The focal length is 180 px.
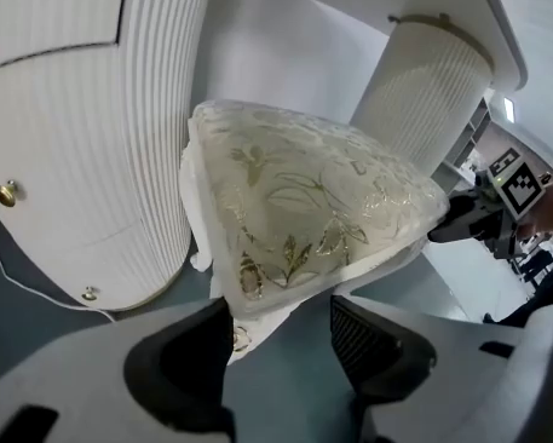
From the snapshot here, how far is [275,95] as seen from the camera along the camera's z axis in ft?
1.552

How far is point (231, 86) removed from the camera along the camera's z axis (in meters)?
0.413

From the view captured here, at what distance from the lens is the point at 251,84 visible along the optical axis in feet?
1.393

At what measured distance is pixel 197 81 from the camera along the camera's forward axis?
1.201 ft

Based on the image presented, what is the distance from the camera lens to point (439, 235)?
218mm

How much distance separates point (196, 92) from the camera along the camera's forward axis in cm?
38.8

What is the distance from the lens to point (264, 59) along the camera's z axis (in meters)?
0.383
